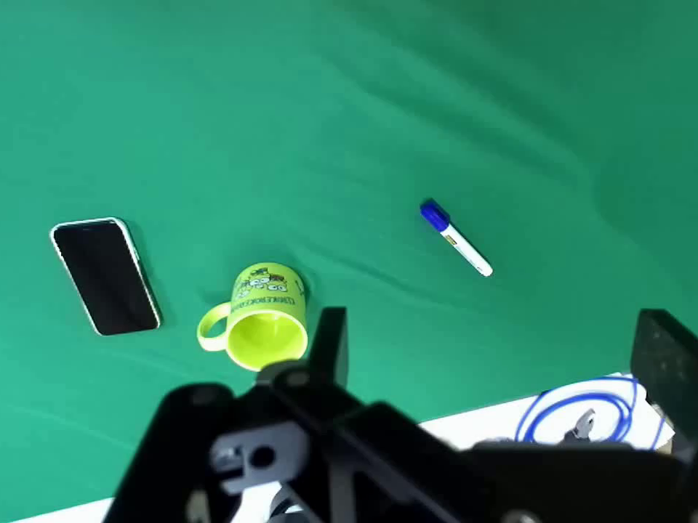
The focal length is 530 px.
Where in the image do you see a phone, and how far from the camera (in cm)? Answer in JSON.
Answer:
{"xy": [107, 275], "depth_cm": 62.0}

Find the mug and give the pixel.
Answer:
(266, 311)

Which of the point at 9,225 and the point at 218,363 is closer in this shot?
the point at 9,225

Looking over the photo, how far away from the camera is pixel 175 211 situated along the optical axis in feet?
1.939

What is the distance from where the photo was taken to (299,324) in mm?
571

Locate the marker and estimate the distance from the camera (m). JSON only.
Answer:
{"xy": [456, 239], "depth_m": 0.630}

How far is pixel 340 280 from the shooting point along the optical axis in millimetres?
661

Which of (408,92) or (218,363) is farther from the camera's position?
(218,363)

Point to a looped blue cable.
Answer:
(584, 396)

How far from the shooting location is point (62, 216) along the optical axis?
581 millimetres

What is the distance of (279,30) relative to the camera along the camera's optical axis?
50.5cm

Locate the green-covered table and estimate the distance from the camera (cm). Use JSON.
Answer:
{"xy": [653, 131], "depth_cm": 59.9}

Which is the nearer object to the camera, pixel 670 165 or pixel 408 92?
pixel 408 92

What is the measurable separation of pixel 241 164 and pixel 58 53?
181 mm

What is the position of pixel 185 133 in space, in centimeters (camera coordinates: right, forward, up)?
(-16.2, 54.7, 12.8)

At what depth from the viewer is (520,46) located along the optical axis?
1.749ft

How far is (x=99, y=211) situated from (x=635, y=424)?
3.090ft

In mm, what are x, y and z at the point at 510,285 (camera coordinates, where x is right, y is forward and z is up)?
(215, 696, -32)

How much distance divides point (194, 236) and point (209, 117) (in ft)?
0.452

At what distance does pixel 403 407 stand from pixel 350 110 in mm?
460

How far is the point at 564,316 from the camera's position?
0.741 meters

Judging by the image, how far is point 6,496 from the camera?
31.41 inches
